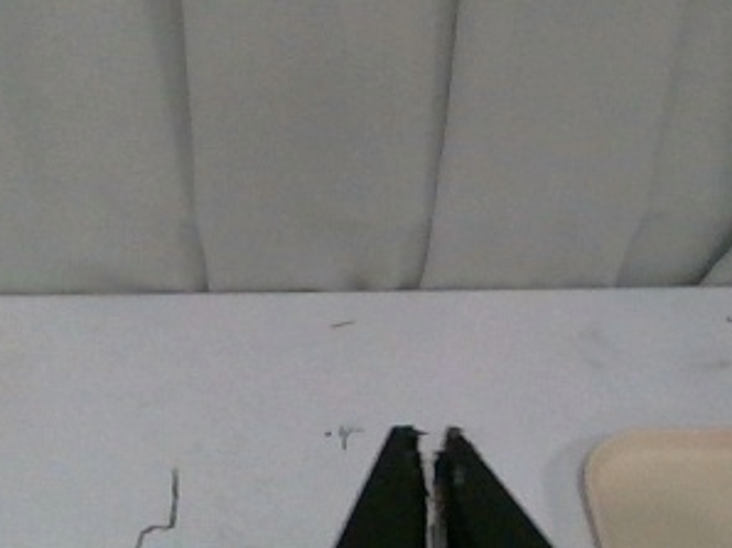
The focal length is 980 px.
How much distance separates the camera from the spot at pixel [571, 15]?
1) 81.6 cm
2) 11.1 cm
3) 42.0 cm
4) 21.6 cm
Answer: 3) 42.0 cm
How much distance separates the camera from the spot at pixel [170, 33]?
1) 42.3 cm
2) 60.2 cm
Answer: 1) 42.3 cm
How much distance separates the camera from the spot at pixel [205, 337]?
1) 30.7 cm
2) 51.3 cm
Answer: 2) 51.3 cm
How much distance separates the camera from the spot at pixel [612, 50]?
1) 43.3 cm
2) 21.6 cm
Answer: 1) 43.3 cm
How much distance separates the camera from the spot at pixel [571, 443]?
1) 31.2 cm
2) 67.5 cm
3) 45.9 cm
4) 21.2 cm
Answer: 3) 45.9 cm
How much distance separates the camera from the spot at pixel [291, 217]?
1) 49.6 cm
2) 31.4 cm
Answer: 1) 49.6 cm
